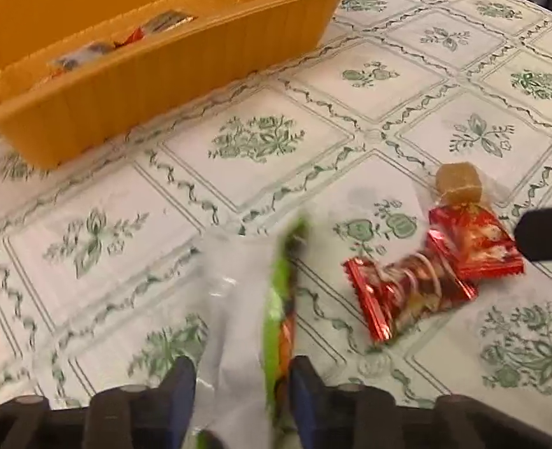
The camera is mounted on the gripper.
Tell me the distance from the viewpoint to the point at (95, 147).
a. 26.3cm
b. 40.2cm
a
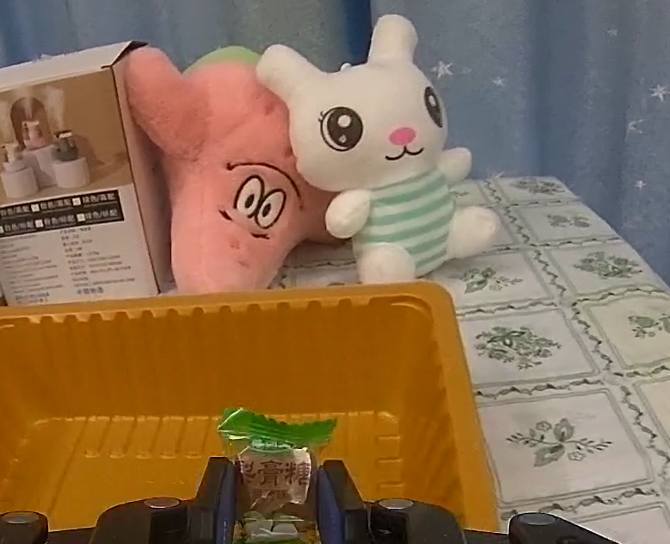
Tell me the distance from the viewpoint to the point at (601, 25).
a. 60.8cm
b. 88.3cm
a
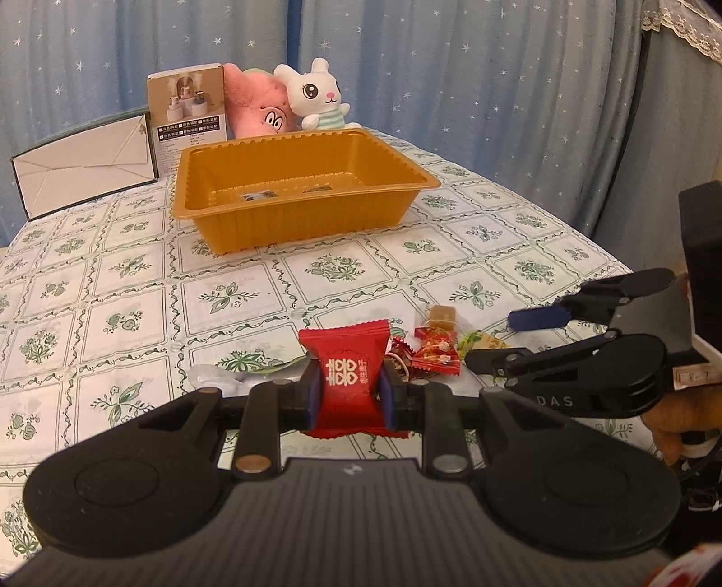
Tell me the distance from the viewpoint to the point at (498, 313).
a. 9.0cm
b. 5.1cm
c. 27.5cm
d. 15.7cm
c
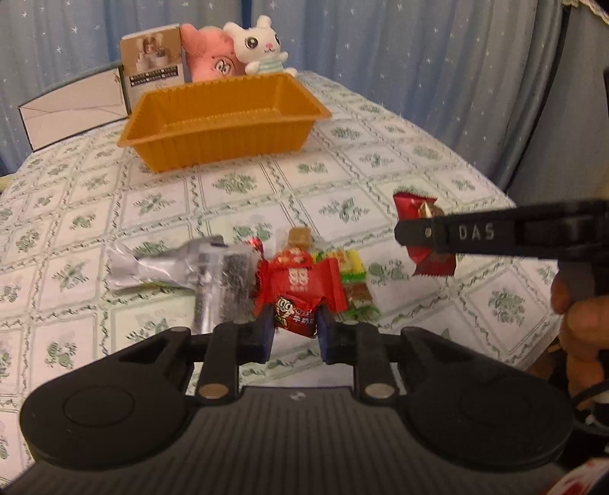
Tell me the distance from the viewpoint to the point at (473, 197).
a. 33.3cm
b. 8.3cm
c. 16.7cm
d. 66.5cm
a
